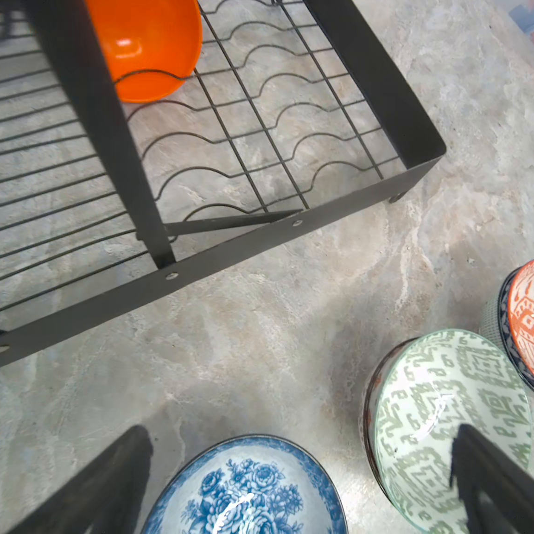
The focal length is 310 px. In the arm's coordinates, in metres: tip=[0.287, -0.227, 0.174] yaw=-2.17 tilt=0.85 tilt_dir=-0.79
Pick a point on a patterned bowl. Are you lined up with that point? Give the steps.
Patterned bowl: pixel (255, 486)
Going straight down, the gripper lands at: (253, 410)
Offset right in the picture ≈ 0.002 m
Offset up in the picture ≈ -0.046 m
Picture right, in the arm's axes = (cos(yaw), sin(yaw)) = (cos(-2.17), sin(-2.17)) = (-0.564, -0.826)
Picture up, in the arm's axes = (-sin(yaw), cos(yaw)) = (0.826, -0.564)
Move = offset right · picture right + offset up · picture up = 0.002 · (-0.564, -0.826) + (-0.046) · (0.826, -0.564) = (-0.039, 0.024) m
Goal = tip + move = (0.287, -0.227) + (-0.039, 0.024) = (0.248, -0.203) m
Length of the move = √((-0.039)² + 0.024²) = 0.046 m
Lined up (within 0.02 m)? 0.046 ≥ 0.02, so no
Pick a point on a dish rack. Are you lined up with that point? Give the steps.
Dish rack: pixel (51, 208)
Going straight down, the gripper lands at: (253, 410)
Offset right in the picture ≈ -0.171 m
Offset up in the picture ≈ 0.142 m
Picture right, in the arm's axes = (cos(yaw), sin(yaw)) = (cos(-2.17), sin(-2.17)) = (-0.564, -0.826)
Picture up, in the arm's axes = (-sin(yaw), cos(yaw)) = (0.826, -0.564)
Move = offset right · picture right + offset up · picture up = -0.171 · (-0.564, -0.826) + 0.142 · (0.826, -0.564) = (0.214, 0.061) m
Goal = tip + move = (0.287, -0.227) + (0.214, 0.061) = (0.501, -0.166) m
Length of the move = √(0.214² + 0.061²) = 0.223 m
Lined up (within 0.02 m)? 0.223 ≥ 0.02, so no
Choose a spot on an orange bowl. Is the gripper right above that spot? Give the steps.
Orange bowl: pixel (143, 11)
Going straight down, the gripper lands at: (253, 410)
Offset right in the picture ≈ -0.110 m
Offset up in the picture ≈ 0.283 m
Picture right, in the arm's axes = (cos(yaw), sin(yaw)) = (cos(-2.17), sin(-2.17)) = (-0.564, -0.826)
Picture up, in the arm's axes = (-sin(yaw), cos(yaw)) = (0.826, -0.564)
Move = offset right · picture right + offset up · picture up = -0.110 · (-0.564, -0.826) + 0.283 · (0.826, -0.564) = (0.296, -0.069) m
Goal = tip + move = (0.287, -0.227) + (0.296, -0.069) = (0.583, -0.296) m
Length of the move = √(0.296² + (-0.069)²) = 0.304 m
Lined up (within 0.02 m)? 0.304 ≥ 0.02, so no
